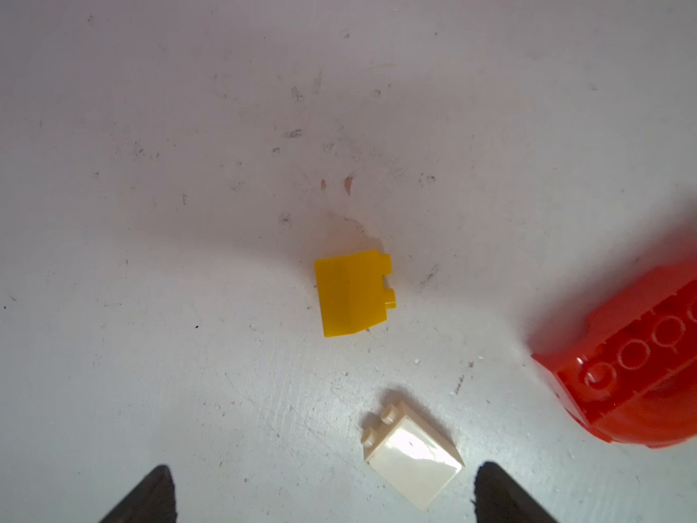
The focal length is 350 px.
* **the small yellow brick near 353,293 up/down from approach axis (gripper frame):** 18 millimeters up
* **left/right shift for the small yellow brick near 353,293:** 15 millimeters right
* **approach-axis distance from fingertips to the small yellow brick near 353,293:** 70 millimeters
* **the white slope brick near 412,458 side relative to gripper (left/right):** right
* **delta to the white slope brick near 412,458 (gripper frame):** 46 millimeters right, 59 millimeters down and 57 millimeters forward
